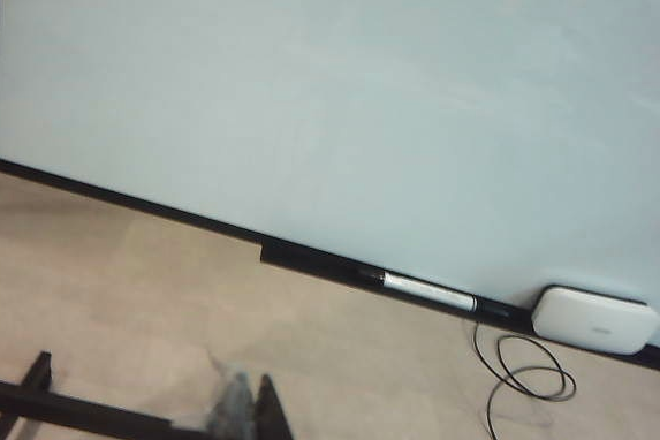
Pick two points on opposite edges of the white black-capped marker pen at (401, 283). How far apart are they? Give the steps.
Physical size ≈ 13.6 cm
Edges: (360, 271), (476, 305)
Apparent size = √((476 − 360)² + (305 − 271)²) = 121 px
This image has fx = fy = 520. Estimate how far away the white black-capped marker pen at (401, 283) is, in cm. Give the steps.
Depth = focal length × physical size ÷ apparent size = 520 × 13.6 ÷ 121 = 58.4 cm
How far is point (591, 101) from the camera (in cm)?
48.4
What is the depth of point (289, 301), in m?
1.52
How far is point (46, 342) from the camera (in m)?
1.17
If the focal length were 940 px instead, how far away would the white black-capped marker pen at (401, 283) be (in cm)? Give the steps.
Depth = focal length × physical size ÷ apparent size = 940 × 13.6 ÷ 121 = 105.7 cm
